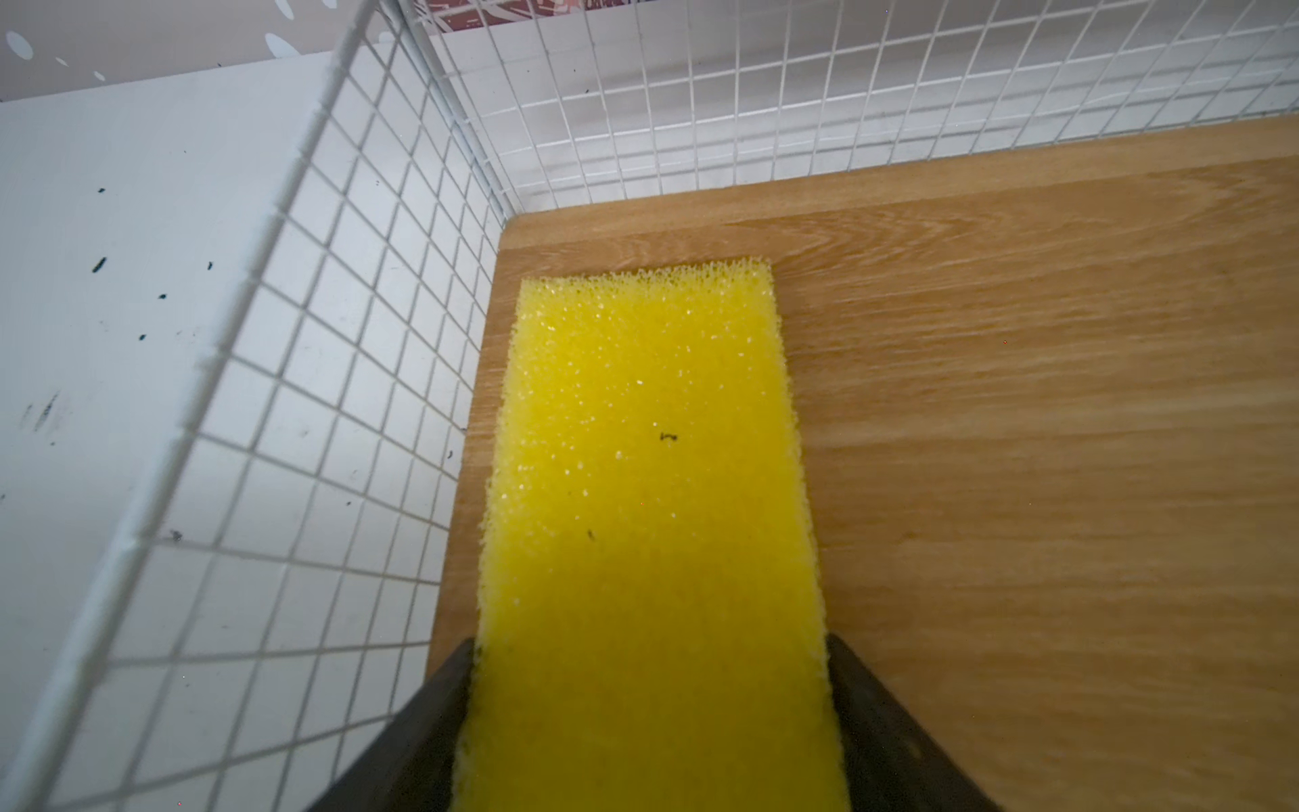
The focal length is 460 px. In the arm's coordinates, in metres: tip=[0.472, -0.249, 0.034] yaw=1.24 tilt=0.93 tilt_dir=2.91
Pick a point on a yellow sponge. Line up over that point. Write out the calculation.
Yellow sponge: at (647, 434)
Where the gripper would land: (642, 660)
Offset right in the image ~ 0.002 m
Offset up in the image ~ 0.042 m
Image right, in the arm's axes = (cos(yaw), sin(yaw)) = (cos(1.24), sin(1.24)) = (0.325, 0.946)
Image up, in the arm's axes = (-sin(yaw), cos(yaw)) = (-0.946, 0.325)
Move = offset right * image right + offset up * image up = 0.002 * (0.325, 0.946) + 0.042 * (-0.946, 0.325) = (-0.039, 0.016) m
Target = tip + move = (0.472, -0.249) + (-0.039, 0.016) = (0.433, -0.233) m
Length of the move = sqrt((-0.039)**2 + 0.016**2) = 0.042 m
Lined up to begin with (within 0.02 m)? 0.042 >= 0.02, so no
